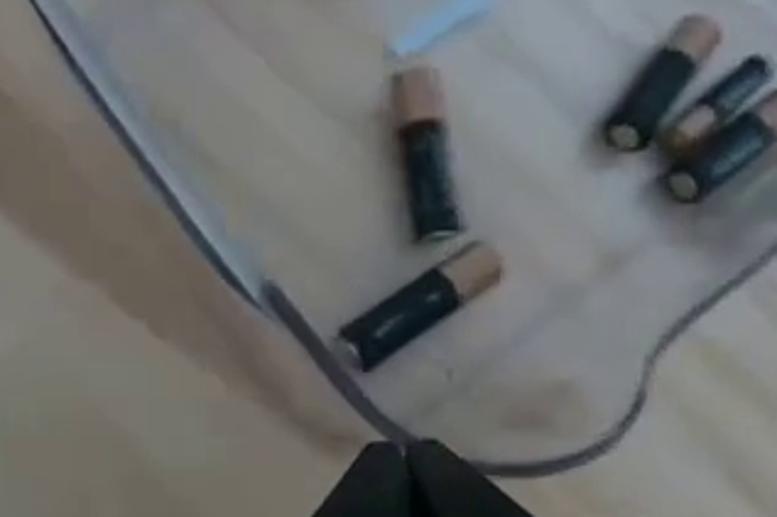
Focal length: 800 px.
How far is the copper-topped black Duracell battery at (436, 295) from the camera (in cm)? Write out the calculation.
Actual span ≈ 5.4 cm
Opposite edges: (346, 356), (499, 254)
Span in pixels = √((499 − 346)² + (356 − 254)²) = 184 px
Depth = focal length × actual span / span in pixels = 800 × 5.4 / 184 = 23.5 cm
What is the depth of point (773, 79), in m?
0.263
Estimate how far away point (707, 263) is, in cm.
24.5
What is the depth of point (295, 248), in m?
0.225
